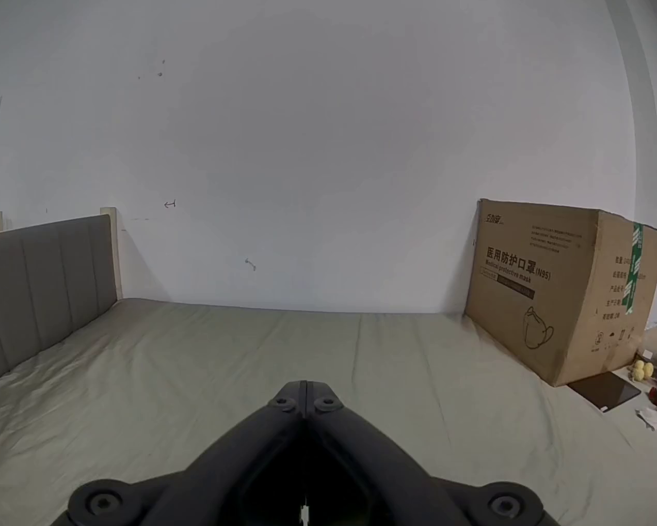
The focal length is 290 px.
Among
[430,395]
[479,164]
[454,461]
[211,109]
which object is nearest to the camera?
[454,461]

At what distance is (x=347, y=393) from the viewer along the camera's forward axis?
63.5 centimetres

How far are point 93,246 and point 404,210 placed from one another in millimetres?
1195

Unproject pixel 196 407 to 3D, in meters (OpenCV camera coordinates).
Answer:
(-0.271, 0.306, 0.523)

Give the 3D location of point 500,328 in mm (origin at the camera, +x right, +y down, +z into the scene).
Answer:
(636, 240, 947)

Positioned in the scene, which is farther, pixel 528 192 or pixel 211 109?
pixel 528 192

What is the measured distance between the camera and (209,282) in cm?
110.1

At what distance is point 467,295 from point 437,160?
1.938 feet

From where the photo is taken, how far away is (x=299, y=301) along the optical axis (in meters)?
1.151

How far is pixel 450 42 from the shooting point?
952 millimetres

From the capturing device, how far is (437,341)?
0.921 meters

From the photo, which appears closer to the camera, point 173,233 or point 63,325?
point 63,325

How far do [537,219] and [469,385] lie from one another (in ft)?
1.833

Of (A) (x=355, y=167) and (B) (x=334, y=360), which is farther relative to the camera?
(A) (x=355, y=167)

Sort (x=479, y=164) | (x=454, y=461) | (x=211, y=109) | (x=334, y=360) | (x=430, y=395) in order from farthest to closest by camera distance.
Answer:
1. (x=479, y=164)
2. (x=211, y=109)
3. (x=334, y=360)
4. (x=430, y=395)
5. (x=454, y=461)

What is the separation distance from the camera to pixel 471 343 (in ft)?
3.019

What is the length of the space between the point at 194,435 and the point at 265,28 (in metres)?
1.324

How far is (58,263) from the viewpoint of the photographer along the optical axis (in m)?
0.645

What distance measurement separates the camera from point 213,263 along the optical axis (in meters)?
1.087

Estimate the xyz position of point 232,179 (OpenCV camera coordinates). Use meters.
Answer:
(-0.356, -0.312, 1.023)

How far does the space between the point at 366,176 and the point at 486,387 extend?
32.01 inches

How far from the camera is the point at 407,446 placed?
47.7 centimetres

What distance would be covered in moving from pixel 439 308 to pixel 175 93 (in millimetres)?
1415
